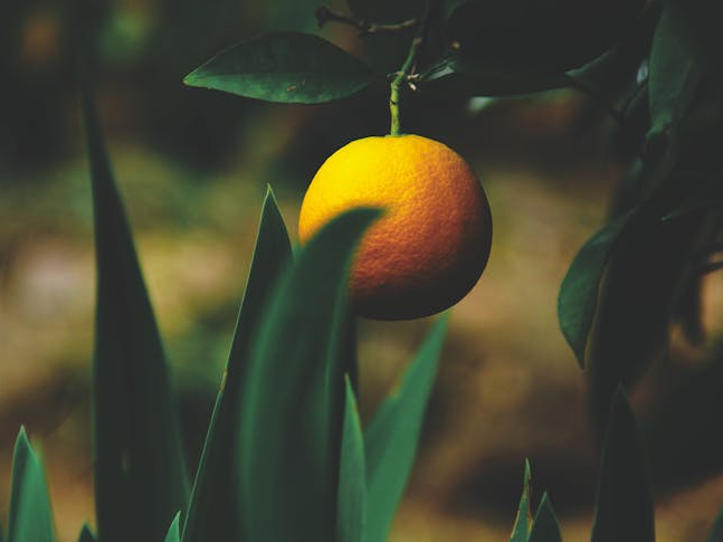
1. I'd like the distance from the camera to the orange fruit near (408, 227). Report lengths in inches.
Roughly 20.0 in.
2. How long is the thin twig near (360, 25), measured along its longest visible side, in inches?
About 1.5 in, I think.
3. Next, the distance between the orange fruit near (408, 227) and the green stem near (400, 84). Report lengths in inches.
I get 2.3 in.
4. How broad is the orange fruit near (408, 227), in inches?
It measures about 2.7 in.
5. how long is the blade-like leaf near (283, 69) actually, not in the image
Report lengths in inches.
Best guess, 2.6 in.
